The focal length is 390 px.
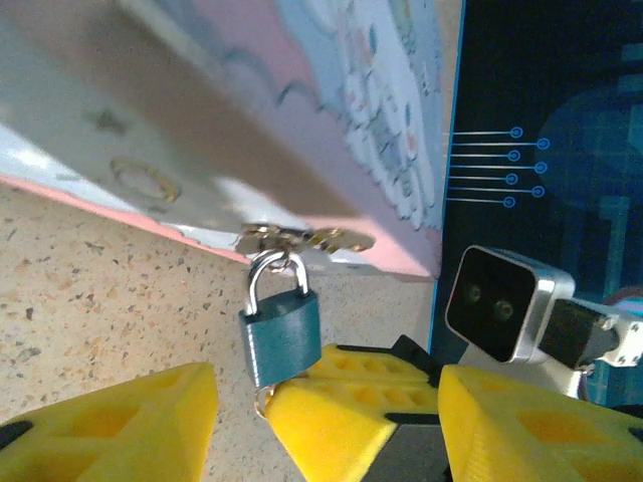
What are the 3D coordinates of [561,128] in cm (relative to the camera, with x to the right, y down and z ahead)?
(36.3, -17.0, 58.6)

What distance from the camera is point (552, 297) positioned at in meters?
0.15

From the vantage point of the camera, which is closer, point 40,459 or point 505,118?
point 40,459

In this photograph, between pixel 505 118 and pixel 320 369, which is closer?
pixel 320 369

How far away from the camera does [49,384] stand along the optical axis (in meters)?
0.12

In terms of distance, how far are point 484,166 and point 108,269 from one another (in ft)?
2.04

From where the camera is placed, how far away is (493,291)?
0.544ft

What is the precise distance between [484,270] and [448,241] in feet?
1.67

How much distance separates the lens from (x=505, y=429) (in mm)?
62

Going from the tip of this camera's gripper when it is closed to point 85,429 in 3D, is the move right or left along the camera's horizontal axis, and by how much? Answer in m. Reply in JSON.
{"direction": "left", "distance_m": 0.042}

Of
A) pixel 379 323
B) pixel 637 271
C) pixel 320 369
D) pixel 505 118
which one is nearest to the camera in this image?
pixel 320 369

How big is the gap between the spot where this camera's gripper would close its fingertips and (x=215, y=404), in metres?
0.03

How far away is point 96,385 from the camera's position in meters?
0.13

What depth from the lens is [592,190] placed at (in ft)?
1.85

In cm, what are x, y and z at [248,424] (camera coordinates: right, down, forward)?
(-4.0, 10.0, 21.1)

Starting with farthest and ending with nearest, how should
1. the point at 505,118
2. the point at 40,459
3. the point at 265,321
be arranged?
1. the point at 505,118
2. the point at 265,321
3. the point at 40,459

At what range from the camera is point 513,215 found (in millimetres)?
614

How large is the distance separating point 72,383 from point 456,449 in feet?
0.38

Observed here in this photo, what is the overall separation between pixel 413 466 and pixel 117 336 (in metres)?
0.11

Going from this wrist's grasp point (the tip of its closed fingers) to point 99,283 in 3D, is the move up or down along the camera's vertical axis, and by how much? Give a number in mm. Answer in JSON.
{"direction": "up", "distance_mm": 20}

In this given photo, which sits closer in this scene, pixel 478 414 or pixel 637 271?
pixel 478 414

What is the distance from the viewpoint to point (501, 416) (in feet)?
0.21

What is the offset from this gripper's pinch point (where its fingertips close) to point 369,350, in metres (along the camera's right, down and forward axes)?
(0.019, 0.014, 0.077)

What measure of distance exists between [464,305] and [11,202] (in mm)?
173

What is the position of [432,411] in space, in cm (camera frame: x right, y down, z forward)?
(3.9, 5.9, 13.5)

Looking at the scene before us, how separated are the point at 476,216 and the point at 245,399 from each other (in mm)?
538

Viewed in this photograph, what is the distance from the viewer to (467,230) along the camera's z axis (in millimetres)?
646
